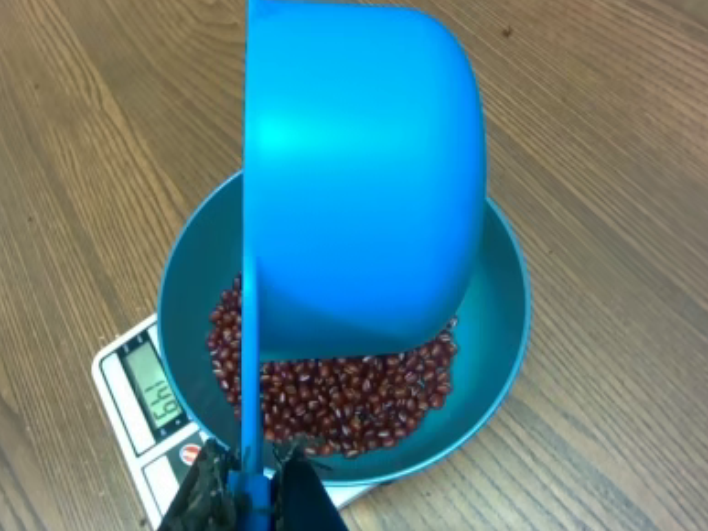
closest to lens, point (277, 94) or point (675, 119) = point (277, 94)
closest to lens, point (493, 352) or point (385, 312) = point (385, 312)
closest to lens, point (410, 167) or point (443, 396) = point (410, 167)
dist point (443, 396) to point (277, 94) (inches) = 9.3
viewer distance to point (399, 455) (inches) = 11.2
